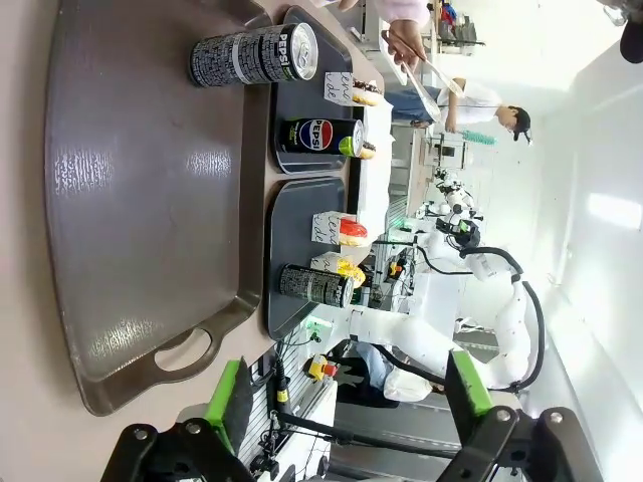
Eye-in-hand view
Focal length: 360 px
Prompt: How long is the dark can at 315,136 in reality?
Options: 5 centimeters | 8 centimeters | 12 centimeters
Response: 12 centimeters

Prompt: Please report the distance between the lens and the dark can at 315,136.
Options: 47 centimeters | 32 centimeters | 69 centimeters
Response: 47 centimeters

